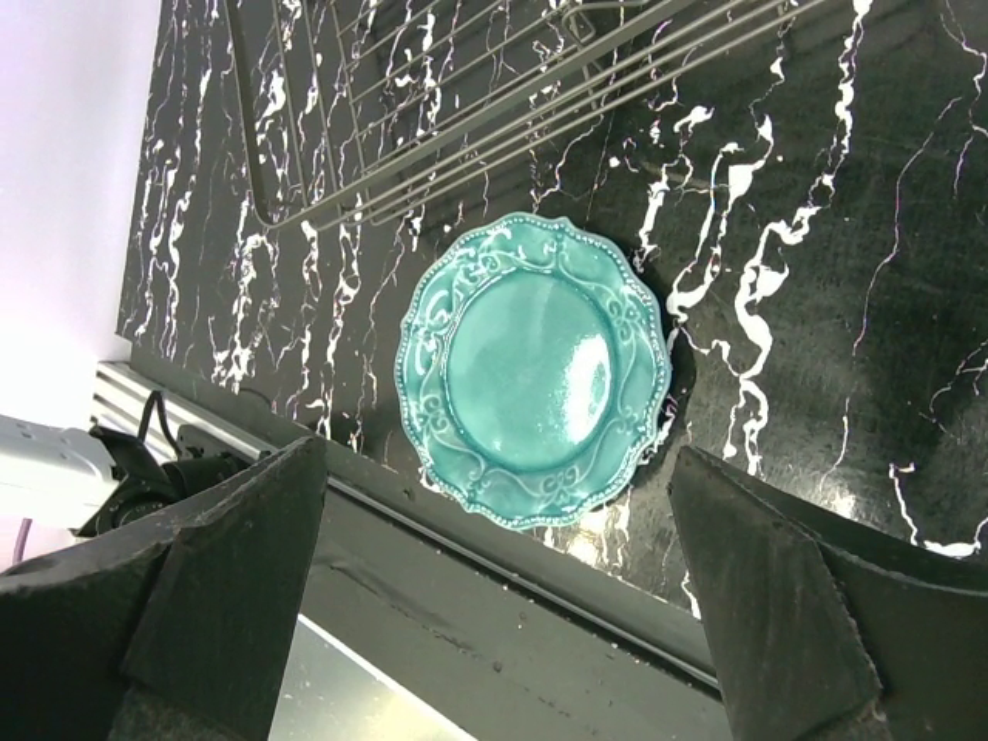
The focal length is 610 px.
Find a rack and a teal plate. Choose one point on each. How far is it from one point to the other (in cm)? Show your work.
Rack: at (426, 93), depth ≈ 46.8 cm
Teal plate: at (533, 362), depth ≈ 41.0 cm
Offset across the image ≈ 22.5 cm
Depth offset = 46.8 - 41.0 = 5.8 cm
Total distance = √(offset across the image² + depth offset²) = √(22.5² + 5.8²) = 23.2 cm
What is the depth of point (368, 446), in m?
0.503
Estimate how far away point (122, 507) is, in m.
0.463
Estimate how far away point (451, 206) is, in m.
0.456
